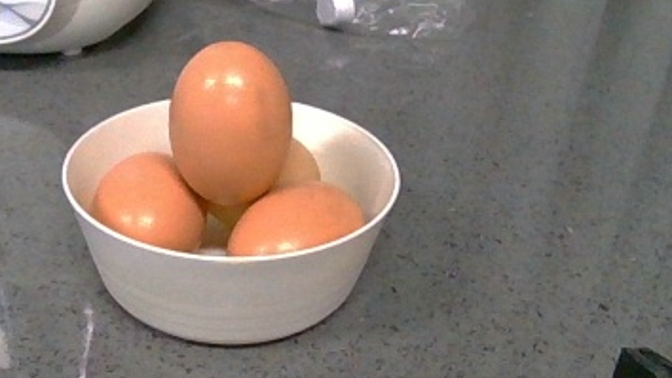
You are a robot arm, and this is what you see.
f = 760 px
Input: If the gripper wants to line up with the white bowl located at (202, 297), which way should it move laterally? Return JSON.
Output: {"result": "left"}
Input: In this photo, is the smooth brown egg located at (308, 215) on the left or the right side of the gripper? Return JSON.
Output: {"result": "right"}
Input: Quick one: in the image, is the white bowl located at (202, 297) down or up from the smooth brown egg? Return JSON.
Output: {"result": "down"}
